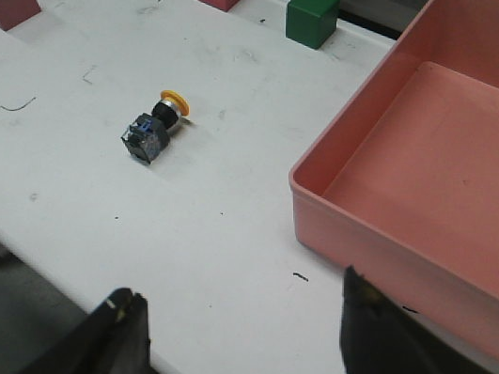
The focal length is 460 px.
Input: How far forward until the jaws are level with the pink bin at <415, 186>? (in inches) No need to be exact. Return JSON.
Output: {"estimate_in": 13}
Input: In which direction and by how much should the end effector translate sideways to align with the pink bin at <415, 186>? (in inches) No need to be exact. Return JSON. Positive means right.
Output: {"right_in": 7}
